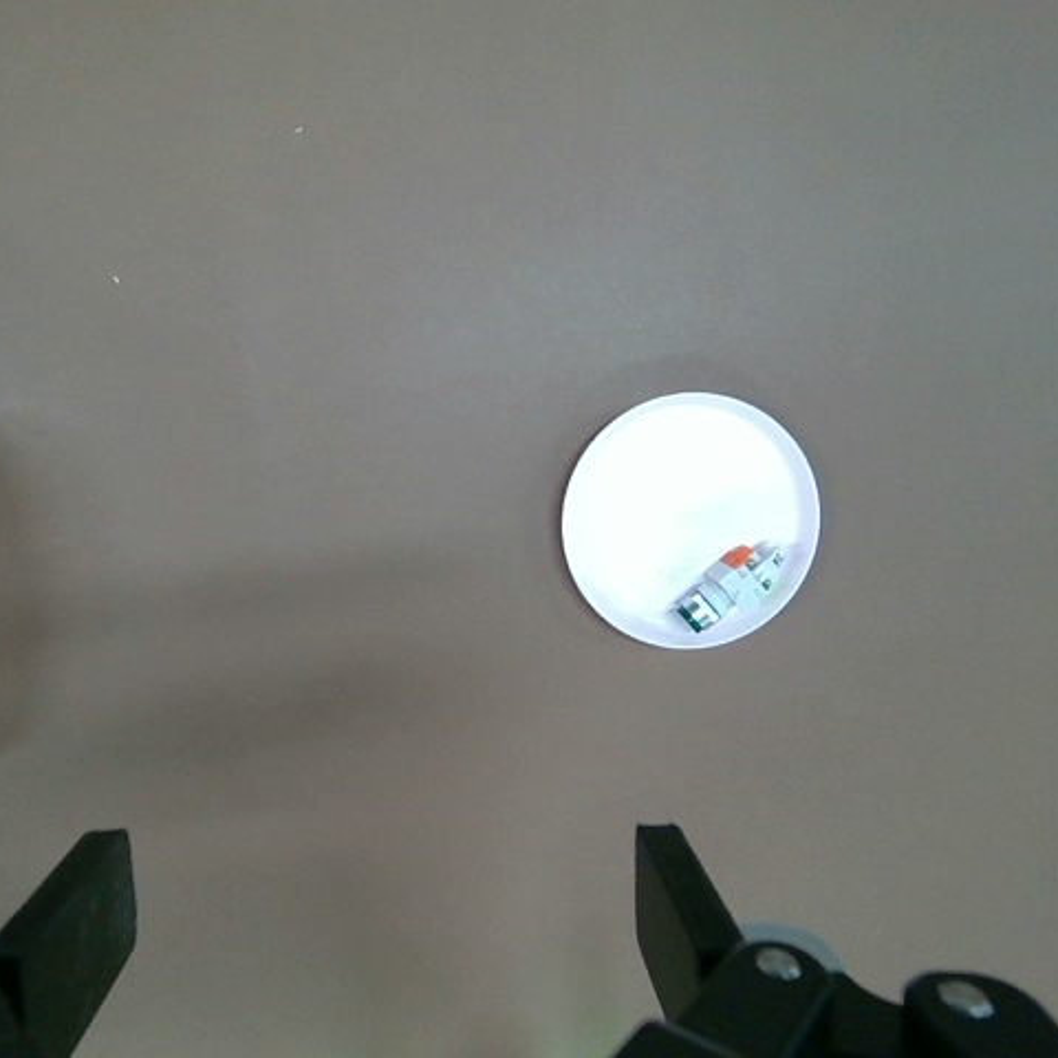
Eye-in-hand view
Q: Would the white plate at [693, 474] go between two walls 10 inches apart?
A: Yes.
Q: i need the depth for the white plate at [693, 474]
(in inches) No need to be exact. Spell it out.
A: Twenty-four inches.
